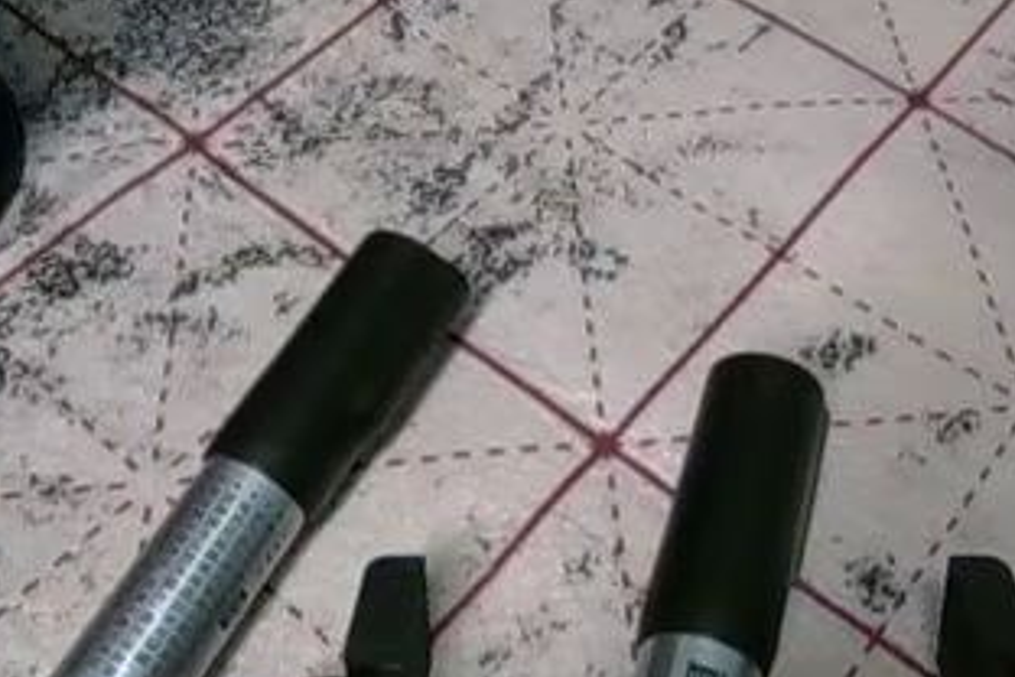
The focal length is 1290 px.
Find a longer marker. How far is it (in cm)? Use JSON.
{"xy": [216, 587], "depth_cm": 17.3}
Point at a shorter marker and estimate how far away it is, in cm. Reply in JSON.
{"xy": [717, 600], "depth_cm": 17.0}
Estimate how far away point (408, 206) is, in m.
0.23
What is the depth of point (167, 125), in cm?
24.3
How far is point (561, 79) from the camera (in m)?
0.26
